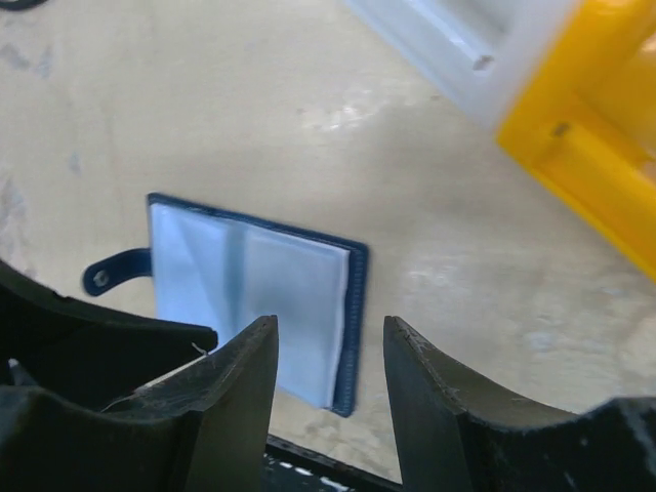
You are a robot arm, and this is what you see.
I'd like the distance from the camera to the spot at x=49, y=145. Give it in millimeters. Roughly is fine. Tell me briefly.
Close to 343 millimeters.
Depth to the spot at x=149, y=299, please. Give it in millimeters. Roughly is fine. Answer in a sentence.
The spot at x=149, y=299 sits about 327 millimeters away.
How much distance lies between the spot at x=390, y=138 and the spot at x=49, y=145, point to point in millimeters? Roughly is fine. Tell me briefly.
Best guess: 283 millimeters.
